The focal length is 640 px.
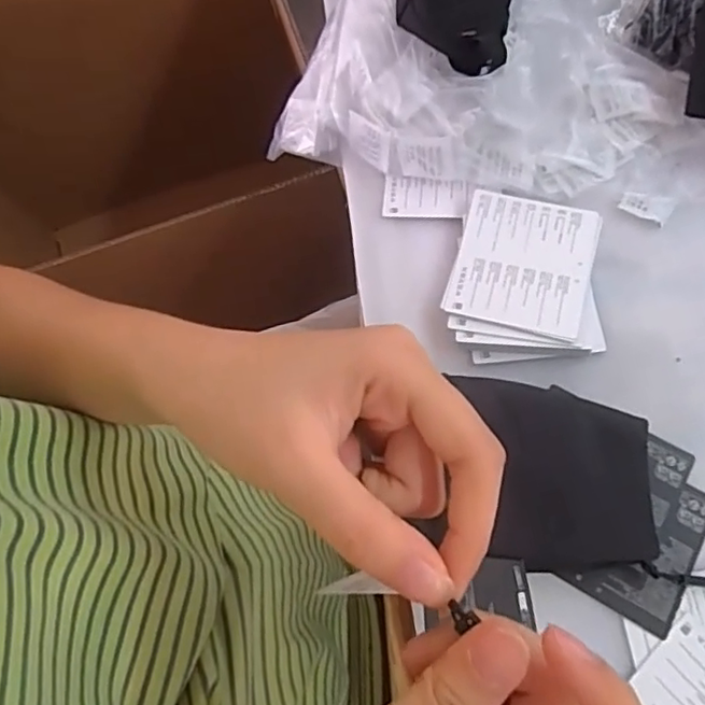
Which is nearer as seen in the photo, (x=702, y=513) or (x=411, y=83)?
(x=702, y=513)

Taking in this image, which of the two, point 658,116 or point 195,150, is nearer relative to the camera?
point 658,116

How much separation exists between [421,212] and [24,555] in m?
0.338

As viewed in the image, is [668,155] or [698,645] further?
[668,155]

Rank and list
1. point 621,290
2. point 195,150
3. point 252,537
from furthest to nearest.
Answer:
point 195,150 > point 621,290 > point 252,537

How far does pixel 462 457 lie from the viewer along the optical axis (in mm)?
188

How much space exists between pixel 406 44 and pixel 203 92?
2.379 feet

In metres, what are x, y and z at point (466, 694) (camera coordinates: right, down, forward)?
(0.030, 0.088, 0.172)

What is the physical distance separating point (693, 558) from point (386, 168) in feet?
1.108

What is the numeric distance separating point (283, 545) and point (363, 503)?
0.689ft

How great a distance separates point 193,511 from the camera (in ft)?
1.095

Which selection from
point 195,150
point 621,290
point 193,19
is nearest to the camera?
point 621,290

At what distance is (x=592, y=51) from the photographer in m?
0.484

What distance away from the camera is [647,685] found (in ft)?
1.196

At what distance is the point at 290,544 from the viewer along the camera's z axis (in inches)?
15.25

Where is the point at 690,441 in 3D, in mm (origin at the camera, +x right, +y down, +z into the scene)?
(218, 57, 400)

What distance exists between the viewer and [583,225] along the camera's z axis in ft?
1.426

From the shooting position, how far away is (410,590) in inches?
7.28

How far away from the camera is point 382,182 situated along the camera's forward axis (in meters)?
0.493

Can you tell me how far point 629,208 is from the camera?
0.448m

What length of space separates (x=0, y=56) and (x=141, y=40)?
0.690 feet

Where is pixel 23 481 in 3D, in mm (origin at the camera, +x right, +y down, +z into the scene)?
(-122, 47, 260)

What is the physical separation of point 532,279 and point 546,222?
45mm
